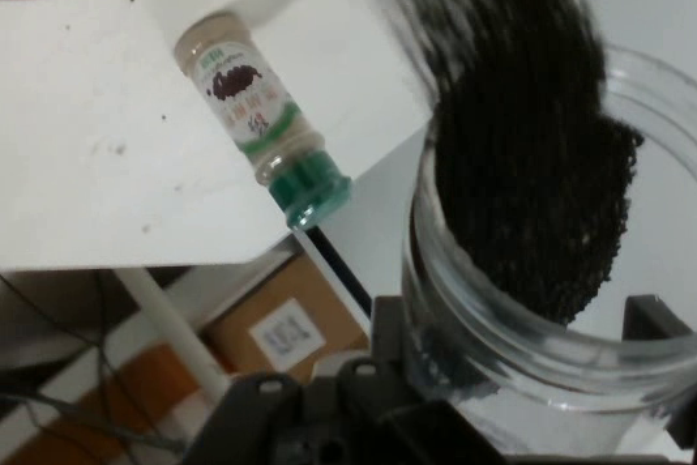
1. What's the minimum gripper opening that fits around the jar @ column 216, row 52 in centimetres? Roughly is fine.
3 centimetres
2. Where along the depth axis is the jar @ column 216, row 52, counting from the camera in centimetres? Roughly is fine.
37 centimetres, roughly.
3. Give the true size of the jar @ column 216, row 52 along its longest axis. Report lengths in centimetres. Roughly is fine.
I'd say 11 centimetres.
